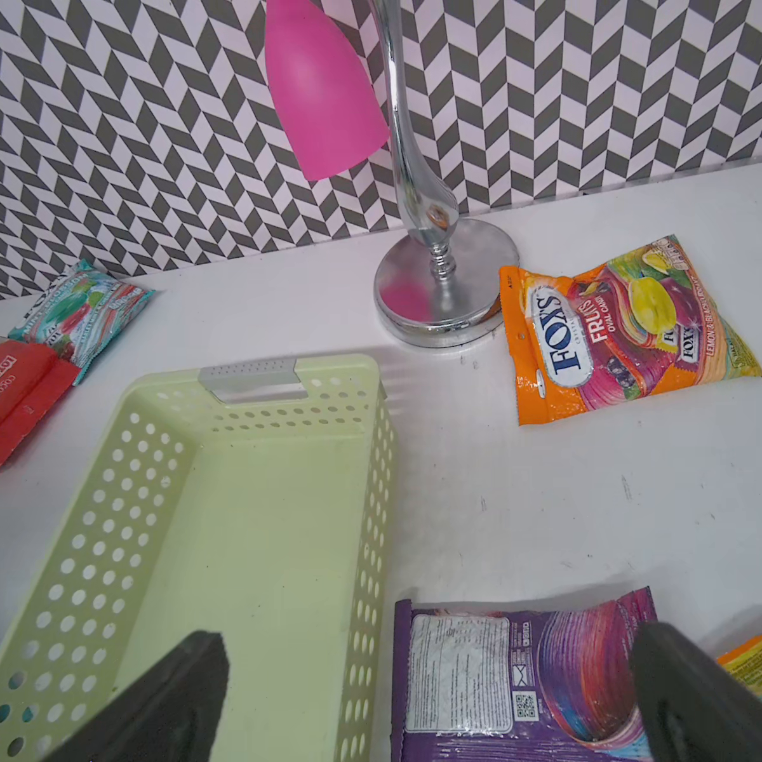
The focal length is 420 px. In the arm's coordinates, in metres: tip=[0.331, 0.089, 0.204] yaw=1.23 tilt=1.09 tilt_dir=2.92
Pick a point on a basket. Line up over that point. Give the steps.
Basket: at (224, 530)
Spot straight below the gripper: (481, 690)
Gap right in the picture ≈ -0.195 m
Gap up in the picture ≈ 0.100 m
Picture right, in the arm's axes = (cos(yaw), sin(yaw)) = (cos(1.23), sin(1.23)) = (0.334, 0.942)
Picture up, in the arm's axes = (-sin(yaw), cos(yaw)) = (-0.942, 0.334)
Move = gap right * picture right + gap up * picture up = -0.195 * (0.334, 0.942) + 0.100 * (-0.942, 0.334) = (-0.159, -0.150) m
New position = tip + move = (0.331, 0.089) + (-0.159, -0.150) = (0.172, -0.061) m
Length of the move = sqrt((-0.159)^2 + (-0.150)^2) = 0.219 m
Lined up before moving (within 0.02 m)? 0.219 >= 0.02, so no
